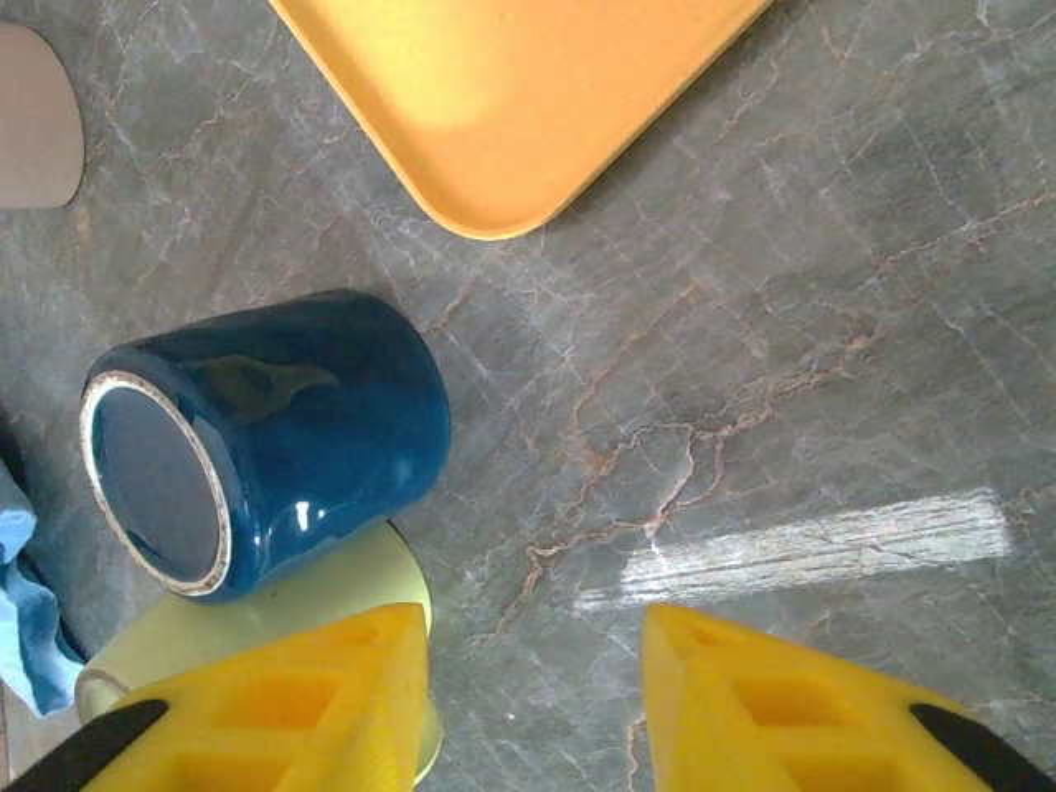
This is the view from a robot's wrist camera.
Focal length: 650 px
Moving sideways, through which edge could the glossy dark blue mug @ (281, 438) leave the frame only after the longer trip: left or right?
Answer:
right
In a list sorted by increasing x-coordinate, would an object exactly at the image centre come before or after the green mug @ (297, 603)?
Answer:
after
Dragging the green mug @ (297, 603) to the left in the image: away from the centre or toward the centre?
Answer:
away from the centre
